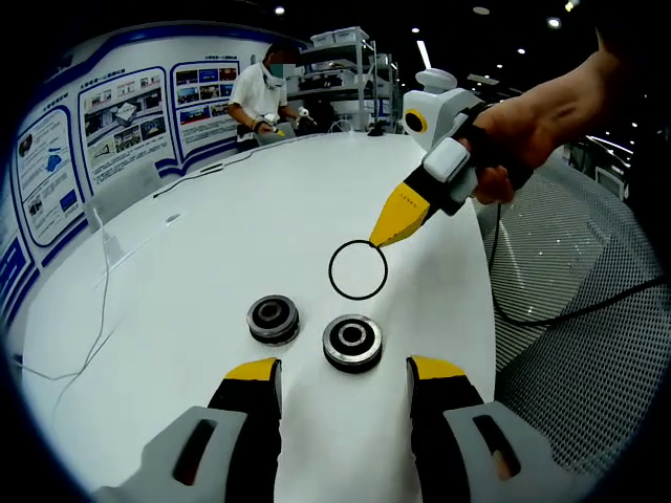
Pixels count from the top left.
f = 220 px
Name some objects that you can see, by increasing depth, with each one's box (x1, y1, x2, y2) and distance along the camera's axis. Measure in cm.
1. metal bearing: [323, 314, 383, 373], 14.3 cm
2. metal bearing: [246, 296, 299, 345], 16.1 cm
3. white storage bin: [331, 100, 373, 114], 221.7 cm

